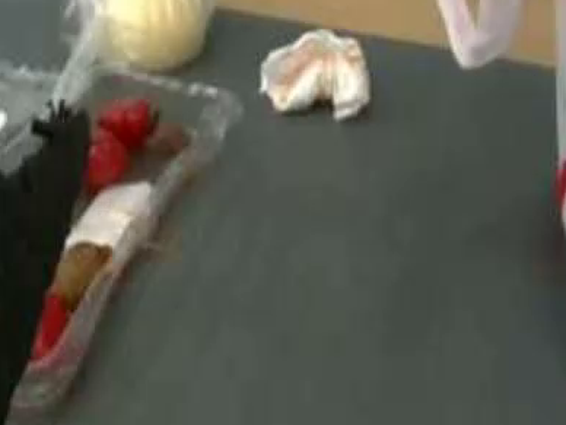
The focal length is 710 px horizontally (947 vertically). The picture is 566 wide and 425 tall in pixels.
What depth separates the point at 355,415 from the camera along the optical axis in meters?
0.312

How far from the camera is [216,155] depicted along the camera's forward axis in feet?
1.459

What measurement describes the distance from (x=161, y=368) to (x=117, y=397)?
0.021 m

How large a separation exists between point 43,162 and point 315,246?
0.282m

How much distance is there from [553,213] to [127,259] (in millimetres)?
240

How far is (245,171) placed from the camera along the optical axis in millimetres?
433

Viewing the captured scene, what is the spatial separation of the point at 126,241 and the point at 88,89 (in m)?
0.151

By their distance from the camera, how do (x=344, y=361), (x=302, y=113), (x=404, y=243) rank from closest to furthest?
(x=344, y=361), (x=404, y=243), (x=302, y=113)

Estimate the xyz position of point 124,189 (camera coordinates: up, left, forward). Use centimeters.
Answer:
(1.0, 8.6, 40.0)

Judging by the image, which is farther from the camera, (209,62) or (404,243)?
(209,62)

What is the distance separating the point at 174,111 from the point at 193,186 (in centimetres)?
5.7

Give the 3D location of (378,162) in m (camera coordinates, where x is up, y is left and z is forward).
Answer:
(0.024, -0.060, 0.441)

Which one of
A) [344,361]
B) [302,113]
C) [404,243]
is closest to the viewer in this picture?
[344,361]

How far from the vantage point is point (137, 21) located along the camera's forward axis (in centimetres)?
49.8

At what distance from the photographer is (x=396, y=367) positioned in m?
0.329

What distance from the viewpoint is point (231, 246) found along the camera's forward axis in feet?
1.269

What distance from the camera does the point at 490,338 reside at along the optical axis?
1.116 feet

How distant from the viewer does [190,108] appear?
463mm

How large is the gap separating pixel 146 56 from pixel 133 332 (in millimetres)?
205

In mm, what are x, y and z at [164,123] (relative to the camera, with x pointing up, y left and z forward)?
(43, 74, 453)

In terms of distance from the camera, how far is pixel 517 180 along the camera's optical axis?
0.430 metres

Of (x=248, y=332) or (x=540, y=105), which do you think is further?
(x=540, y=105)
